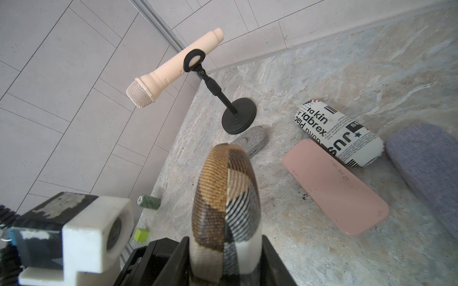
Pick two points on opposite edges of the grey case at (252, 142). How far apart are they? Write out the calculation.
True size ≈ 5.9 cm
Opposite edges: (245, 132), (259, 151)
Size in pixels = √((259 - 245)² + (151 - 132)²) = 24 px
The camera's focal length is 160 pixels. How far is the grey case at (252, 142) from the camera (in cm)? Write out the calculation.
Depth = focal length × true size / size in pixels = 160 × 5.9 / 24 = 39.3 cm
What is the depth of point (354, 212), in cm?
23.3
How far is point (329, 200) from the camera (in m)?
0.26
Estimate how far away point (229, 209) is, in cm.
6.5
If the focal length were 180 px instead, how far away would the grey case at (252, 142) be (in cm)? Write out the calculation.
Depth = focal length × true size / size in pixels = 180 × 5.9 / 24 = 44.2 cm
